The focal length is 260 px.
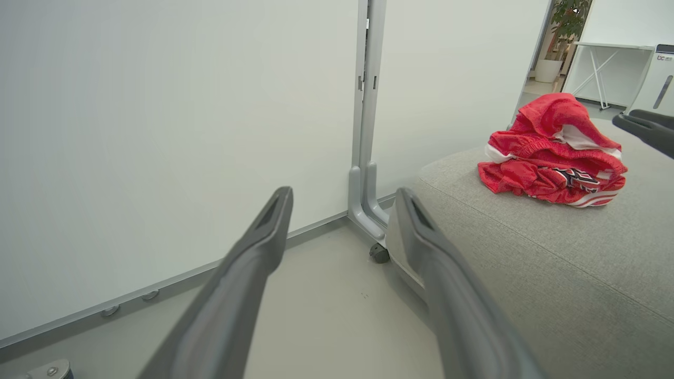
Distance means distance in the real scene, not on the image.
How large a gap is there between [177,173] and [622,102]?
368.1 centimetres

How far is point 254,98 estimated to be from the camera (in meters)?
0.527

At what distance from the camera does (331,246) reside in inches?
30.93

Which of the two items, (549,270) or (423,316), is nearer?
(549,270)

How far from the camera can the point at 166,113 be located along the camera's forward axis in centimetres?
44.9

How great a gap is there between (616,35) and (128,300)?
3.888 meters

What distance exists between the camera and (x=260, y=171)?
23.67 inches

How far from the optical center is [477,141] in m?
1.105

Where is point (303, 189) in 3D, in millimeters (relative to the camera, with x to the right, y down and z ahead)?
(-90, 19, 697)

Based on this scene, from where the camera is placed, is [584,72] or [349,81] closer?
[349,81]

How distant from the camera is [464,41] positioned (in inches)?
31.80

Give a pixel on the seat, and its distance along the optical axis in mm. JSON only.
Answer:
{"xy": [553, 274], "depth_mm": 341}

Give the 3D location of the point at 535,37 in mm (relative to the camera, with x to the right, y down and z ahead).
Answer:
(819, -599, 1031)

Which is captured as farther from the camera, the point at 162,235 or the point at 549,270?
the point at 162,235

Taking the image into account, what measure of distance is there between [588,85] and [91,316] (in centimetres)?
403.8

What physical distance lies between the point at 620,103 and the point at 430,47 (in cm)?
299.0

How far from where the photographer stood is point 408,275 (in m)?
0.562

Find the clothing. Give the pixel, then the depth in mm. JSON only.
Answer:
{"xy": [547, 153], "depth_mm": 400}

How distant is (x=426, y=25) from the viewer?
2.287 ft
